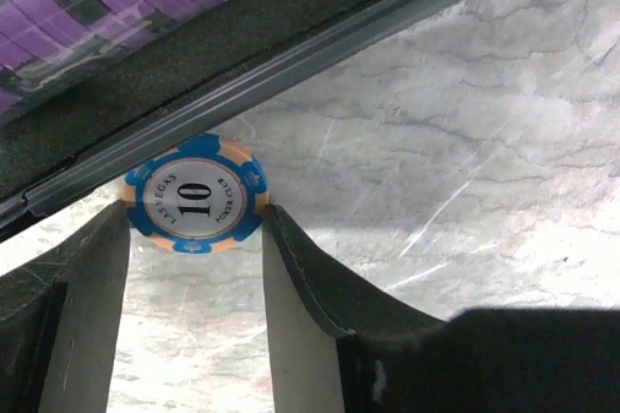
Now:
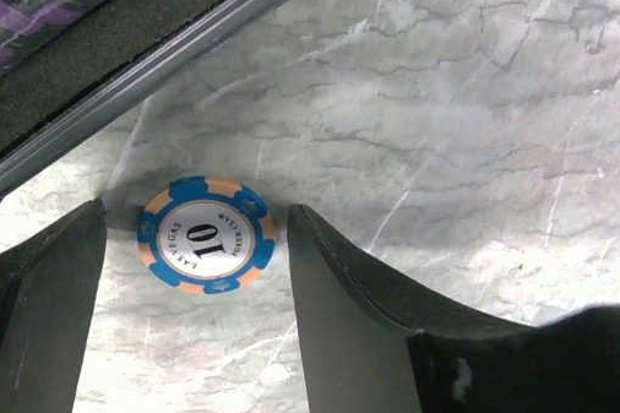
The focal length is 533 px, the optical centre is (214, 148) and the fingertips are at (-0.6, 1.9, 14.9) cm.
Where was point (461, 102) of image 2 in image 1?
[544, 95]
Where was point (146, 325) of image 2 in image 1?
[183, 293]
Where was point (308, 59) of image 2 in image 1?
[395, 39]
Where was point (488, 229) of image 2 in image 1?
[542, 222]
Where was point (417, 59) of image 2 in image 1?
[508, 47]
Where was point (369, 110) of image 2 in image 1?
[448, 97]
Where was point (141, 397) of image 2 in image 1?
[168, 359]
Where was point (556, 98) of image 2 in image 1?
out of view
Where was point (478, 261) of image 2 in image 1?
[525, 251]
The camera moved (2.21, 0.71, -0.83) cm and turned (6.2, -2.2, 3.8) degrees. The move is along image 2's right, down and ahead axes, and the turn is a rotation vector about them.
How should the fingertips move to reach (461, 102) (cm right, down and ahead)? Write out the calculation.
In image 1: (544, 95)
Lens distortion: small
Without the rotation = (544, 95) rotated by (-6.2, 2.2, -3.8) degrees = (568, 129)
Shift in x = 568 - 461 = 107 px
Pixels from centre = 568 - 214 = 354 px
Depth = (focal length × move right - pixels from centre × move ahead) / shift = (533 × 2.21 - 354 × (-0.83)) / 107 = (1177.93 - (-293.82)) / 107 = 1471.75 / 107 = 13.8 cm
Right of the camera = (x - centre x) × depth / focal length = (461 - 214) × 13.8 / 533 = 6.4 cm
Down from the camera = (y - centre y) × depth / focal length = (102 - 148) × 13.8 / 533 = -1.2 cm
From the fingertips = (right, down, depth) - fingertips = (6.4, -1.2, 13.8) - (-0.6, 1.9, 14.9) = (7.0, -3.1, -1.1) cm
Would the fingertips close on that exact spot? no
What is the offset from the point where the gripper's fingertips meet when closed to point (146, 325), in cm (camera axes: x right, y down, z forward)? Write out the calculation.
In image 1: (183, 293)
Lens distortion: small
Without the rotation = (183, 293) rotated by (-6.2, 2.2, -3.8) degrees = (215, 358)
Shift in x = 215 - 146 = 69 px
Pixels from centre = 215 - 214 = 1 px
Depth = (focal length × move right - pixels from centre × move ahead) / shift = (533 × 2.21 - 1 × (-0.83)) / 69 = (1177.93 - (-0.83)) / 69 = 1178.76 / 69 = 17.1 cm
Right of the camera = (x - centre x) × depth / focal length = (146 - 214) × 17.1 / 533 = -2.2 cm
Down from the camera = (y - centre y) × depth / focal length = (325 - 148) × 17.1 / 533 = 5.7 cm
From the fingertips = (right, down, depth) - fingertips = (-2.2, 5.7, 17.1) - (-0.6, 1.9, 14.9) = (-1.6, 3.8, 2.2) cm
Would the fingertips close on that exact spot? no
